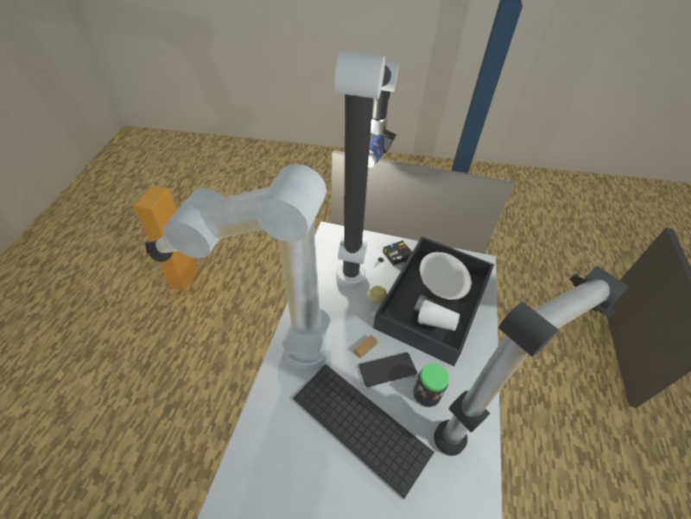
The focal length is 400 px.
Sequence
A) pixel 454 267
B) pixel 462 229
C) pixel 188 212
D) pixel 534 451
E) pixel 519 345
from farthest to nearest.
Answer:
pixel 534 451 → pixel 462 229 → pixel 454 267 → pixel 188 212 → pixel 519 345

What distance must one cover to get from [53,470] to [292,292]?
1.622m

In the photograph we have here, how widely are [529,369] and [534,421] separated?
0.930 feet

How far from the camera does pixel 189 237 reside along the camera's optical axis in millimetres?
803

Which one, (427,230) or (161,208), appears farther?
(161,208)

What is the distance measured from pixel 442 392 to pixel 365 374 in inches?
8.59

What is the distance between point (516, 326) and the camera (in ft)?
2.037

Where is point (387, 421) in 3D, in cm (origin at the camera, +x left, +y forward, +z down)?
(-10.7, 101.7, 41.3)

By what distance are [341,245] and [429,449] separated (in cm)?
60.5

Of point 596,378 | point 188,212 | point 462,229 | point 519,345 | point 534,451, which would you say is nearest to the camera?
point 519,345

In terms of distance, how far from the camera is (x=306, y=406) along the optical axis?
1.038m

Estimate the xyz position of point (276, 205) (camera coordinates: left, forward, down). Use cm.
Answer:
(12.1, 70.1, -9.5)

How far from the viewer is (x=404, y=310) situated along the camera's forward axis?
127.0 cm

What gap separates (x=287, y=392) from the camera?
1.075 m

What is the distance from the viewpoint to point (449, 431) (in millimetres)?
939

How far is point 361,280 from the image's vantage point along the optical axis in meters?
1.309

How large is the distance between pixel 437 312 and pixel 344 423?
390 mm

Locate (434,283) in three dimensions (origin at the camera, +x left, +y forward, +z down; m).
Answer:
(-0.285, 1.270, 0.076)

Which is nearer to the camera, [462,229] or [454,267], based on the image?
[454,267]

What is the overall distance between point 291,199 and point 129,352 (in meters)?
1.852

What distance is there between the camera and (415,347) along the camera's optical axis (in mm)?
1179

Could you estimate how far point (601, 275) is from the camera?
777 mm

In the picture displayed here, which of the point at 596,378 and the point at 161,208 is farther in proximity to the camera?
the point at 596,378
